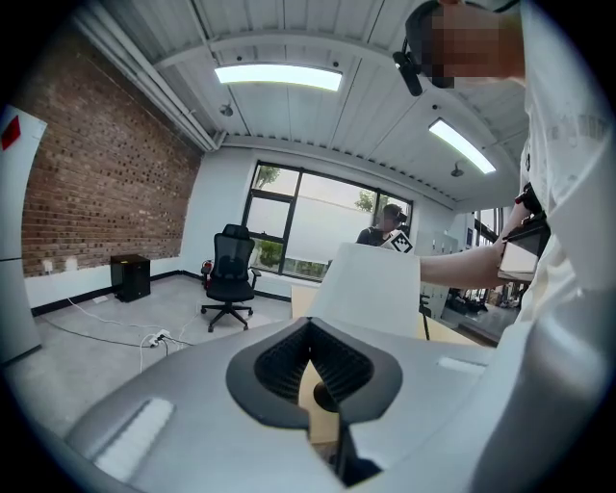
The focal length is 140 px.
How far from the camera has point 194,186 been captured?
7.680 ft

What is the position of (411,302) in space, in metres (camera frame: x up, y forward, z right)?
(-0.086, 0.183, 0.157)

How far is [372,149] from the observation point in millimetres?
2090

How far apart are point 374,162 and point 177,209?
378.4 centimetres

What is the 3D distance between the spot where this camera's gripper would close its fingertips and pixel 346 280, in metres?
0.106

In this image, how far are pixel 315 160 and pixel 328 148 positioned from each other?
33.0 cm

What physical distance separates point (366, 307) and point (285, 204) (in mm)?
2787

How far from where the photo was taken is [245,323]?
145.7 cm

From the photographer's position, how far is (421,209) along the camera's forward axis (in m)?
2.633

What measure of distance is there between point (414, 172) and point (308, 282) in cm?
300.9

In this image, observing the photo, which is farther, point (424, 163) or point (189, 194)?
point (189, 194)

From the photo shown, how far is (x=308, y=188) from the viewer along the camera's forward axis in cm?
279.0

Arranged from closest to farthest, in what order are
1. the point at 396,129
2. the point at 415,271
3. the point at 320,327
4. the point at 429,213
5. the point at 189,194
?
the point at 320,327 → the point at 415,271 → the point at 396,129 → the point at 189,194 → the point at 429,213

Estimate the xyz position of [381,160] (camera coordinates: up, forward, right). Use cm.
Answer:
(160.0, 229.4, 138.6)

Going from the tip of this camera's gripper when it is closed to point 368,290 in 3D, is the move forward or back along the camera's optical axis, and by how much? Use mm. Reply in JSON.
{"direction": "forward", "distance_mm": 77}

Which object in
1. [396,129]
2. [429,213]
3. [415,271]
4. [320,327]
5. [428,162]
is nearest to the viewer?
[320,327]

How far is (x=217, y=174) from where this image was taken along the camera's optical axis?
2.383m

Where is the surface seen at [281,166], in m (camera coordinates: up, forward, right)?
(1.635, 2.714, -0.520)

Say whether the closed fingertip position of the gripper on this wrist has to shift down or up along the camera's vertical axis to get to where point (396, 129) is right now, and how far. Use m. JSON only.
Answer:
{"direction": "up", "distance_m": 1.667}

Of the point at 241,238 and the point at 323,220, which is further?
the point at 323,220

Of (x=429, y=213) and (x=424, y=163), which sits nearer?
(x=424, y=163)

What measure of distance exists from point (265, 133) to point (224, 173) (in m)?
1.072

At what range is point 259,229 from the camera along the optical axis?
9.032 ft

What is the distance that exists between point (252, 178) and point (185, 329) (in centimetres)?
270.4

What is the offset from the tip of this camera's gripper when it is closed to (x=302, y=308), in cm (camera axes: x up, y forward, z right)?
(-28.7, 64.3, -3.2)

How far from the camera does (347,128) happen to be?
5.772 feet

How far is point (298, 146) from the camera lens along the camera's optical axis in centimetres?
233.3
